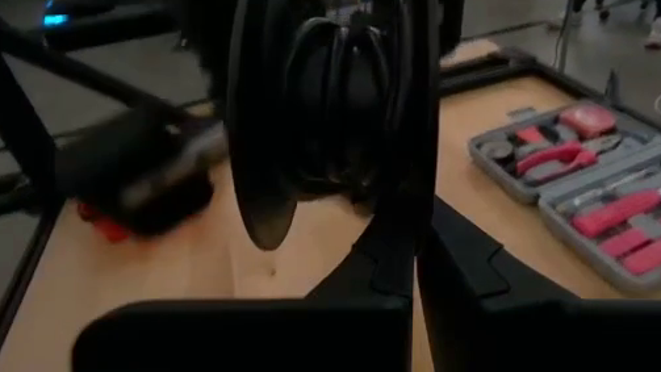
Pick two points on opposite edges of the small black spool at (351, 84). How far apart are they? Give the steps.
Real size ≈ 4.6 cm
Edges: (229, 84), (436, 84)
Size in pixels = 436 - 229 = 207 px
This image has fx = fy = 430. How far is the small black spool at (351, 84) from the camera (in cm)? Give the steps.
Depth = focal length · real size / size in pixels = 430 · 4.6 / 207 = 9.6 cm
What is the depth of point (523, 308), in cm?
4.8
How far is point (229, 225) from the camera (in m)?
0.486
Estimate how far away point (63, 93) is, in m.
2.773
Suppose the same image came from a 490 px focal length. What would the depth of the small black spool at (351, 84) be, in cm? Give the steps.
Depth = focal length · real size / size in pixels = 490 · 4.6 / 207 = 10.9 cm
